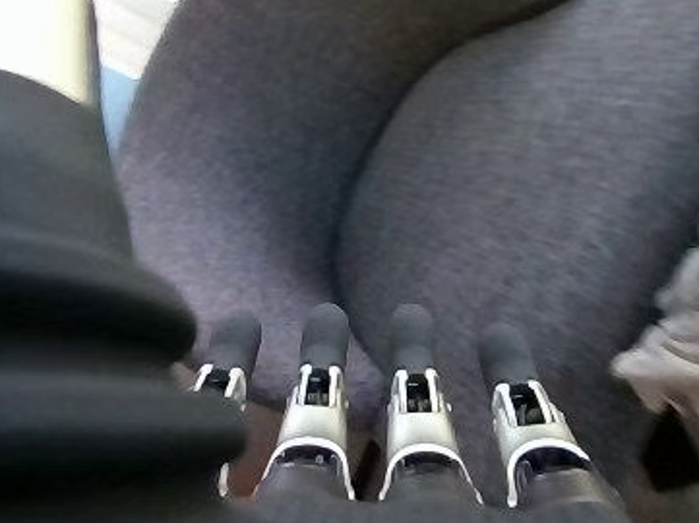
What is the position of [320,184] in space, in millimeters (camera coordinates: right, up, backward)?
(-48, 121, -943)

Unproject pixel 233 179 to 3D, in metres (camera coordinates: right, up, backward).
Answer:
(-0.173, 0.122, -0.880)

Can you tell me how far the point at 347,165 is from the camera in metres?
0.95

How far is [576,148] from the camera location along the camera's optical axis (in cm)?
53.6

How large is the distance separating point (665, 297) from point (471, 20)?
44.1cm

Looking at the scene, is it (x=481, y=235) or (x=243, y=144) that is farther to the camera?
(x=243, y=144)

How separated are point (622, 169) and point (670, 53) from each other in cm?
10.6

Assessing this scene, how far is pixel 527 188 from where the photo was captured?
57.1 cm

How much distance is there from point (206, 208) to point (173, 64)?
21.6cm

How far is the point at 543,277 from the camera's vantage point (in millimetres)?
519

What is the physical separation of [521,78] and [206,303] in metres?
0.45

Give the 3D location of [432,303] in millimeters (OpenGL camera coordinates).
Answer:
(87, -43, -636)

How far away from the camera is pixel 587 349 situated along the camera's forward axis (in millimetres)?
502

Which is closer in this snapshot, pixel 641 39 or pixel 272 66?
pixel 641 39

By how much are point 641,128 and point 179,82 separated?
63.0 centimetres

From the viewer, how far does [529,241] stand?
0.54 metres

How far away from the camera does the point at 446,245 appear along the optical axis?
65.5 cm

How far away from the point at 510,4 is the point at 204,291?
20.00 inches

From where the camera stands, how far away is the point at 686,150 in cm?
49.0

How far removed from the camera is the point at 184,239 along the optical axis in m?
0.82

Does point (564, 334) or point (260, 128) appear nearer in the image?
point (564, 334)
